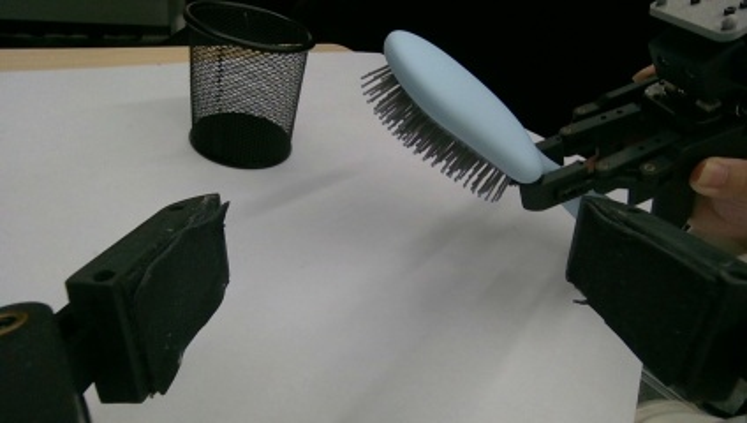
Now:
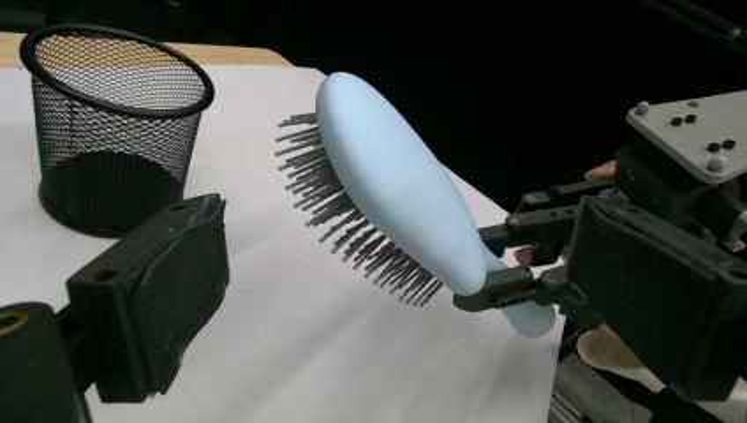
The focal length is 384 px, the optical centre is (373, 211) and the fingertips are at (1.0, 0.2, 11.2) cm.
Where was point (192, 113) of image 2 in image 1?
[300, 51]
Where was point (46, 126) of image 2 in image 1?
[198, 73]
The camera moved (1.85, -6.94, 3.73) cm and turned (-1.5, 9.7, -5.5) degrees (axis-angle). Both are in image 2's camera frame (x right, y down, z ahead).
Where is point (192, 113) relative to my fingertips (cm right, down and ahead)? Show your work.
Same point in image 1: (300, 51)
Lens distortion: small
Corrected for the turn = (300, 51) rotated by (1.5, -9.7, 5.5) degrees = (246, 22)
Shift in y = 22 - 113 = -91 px
Pixels from centre = 22 - 211 = -189 px
Depth = (focal length × move down - pixels from centre × move ahead) / shift = (384 × (-6.94) - (-189) × 3.73) / (-91) = (-2664.96 - (-704.97)) / (-91) = -1959.99 / (-91) = 21.5 cm
Right of the camera = (x - centre x) × depth / focal length = (192 - 373) × 21.5 / 384 = -10.1 cm
Down from the camera = (y - centre y) × depth / focal length = (113 - 211) × 21.5 / 384 = -5.5 cm
From the fingertips = (right, down, depth) - fingertips = (-10.1, -5.5, 21.5) - (1.0, 0.2, 11.2) = (-11.1, -5.7, 10.3) cm
Between the fingers? no
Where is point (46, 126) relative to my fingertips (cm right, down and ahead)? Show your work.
Same point in image 1: (198, 73)
Lens distortion: small
Corrected for the turn = (198, 73) rotated by (1.5, -9.7, 5.5) degrees = (126, 26)
Shift in y = 26 - 126 = -100 px
Pixels from centre = 26 - 211 = -185 px
Depth = (focal length × move down - pixels from centre × move ahead) / shift = (384 × (-6.94) - (-185) × 3.73) / (-100) = (-2664.96 - (-690.05)) / (-100) = -1974.91 / (-100) = 19.7 cm
Right of the camera ≈ -17.0 cm
Down from the camera ≈ -4.5 cm
From the fingertips = (right, down, depth) - fingertips = (-17.0, -4.5, 19.7) - (1.0, 0.2, 11.2) = (-18.0, -4.7, 8.5) cm
Between the fingers? no
